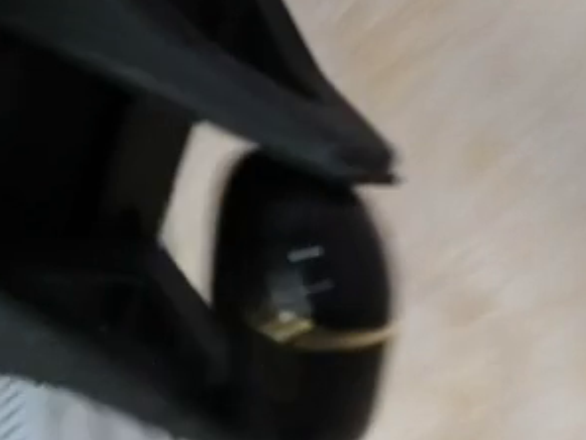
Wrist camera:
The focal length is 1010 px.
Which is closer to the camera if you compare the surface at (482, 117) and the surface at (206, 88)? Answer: the surface at (206, 88)
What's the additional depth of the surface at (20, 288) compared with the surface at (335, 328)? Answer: 0.028 meters
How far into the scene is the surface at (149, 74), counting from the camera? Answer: 0.159 meters
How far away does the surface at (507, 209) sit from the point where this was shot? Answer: 0.401 meters
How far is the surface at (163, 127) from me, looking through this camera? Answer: 0.219 meters
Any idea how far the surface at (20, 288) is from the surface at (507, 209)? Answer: 0.253 meters
